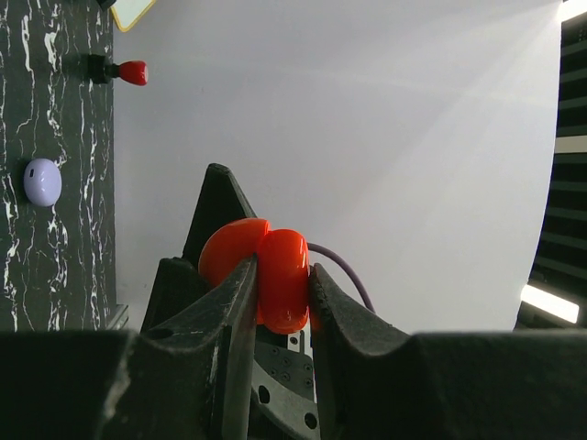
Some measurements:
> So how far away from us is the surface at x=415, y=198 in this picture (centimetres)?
About 79.0 centimetres.
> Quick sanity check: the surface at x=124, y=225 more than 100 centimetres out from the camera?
No.
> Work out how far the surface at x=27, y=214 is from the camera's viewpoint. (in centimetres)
About 36.3 centimetres.
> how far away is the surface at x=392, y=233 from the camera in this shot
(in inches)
About 31.3 inches.
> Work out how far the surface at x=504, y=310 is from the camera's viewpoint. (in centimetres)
About 88.4 centimetres.
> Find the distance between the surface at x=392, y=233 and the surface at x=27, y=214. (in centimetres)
About 66.0 centimetres.
